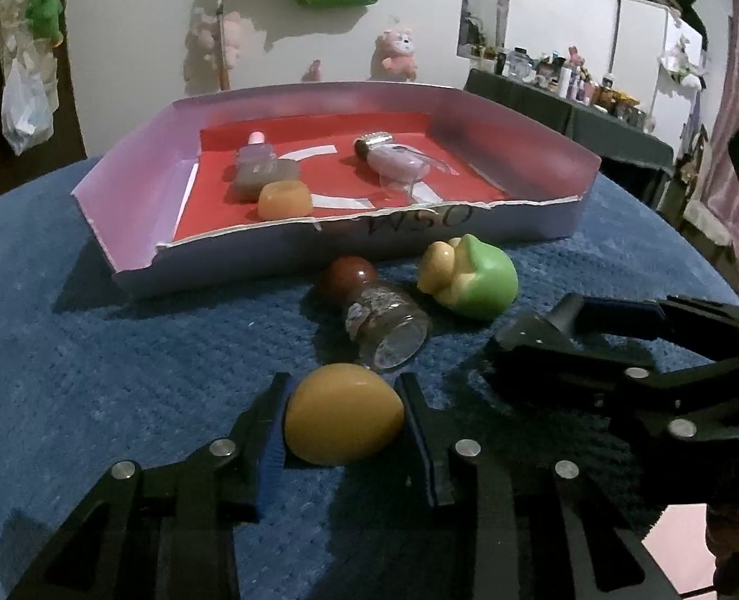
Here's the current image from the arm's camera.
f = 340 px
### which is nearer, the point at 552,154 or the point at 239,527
The point at 239,527

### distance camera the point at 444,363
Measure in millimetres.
Around 142 mm

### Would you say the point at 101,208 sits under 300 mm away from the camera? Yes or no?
Yes

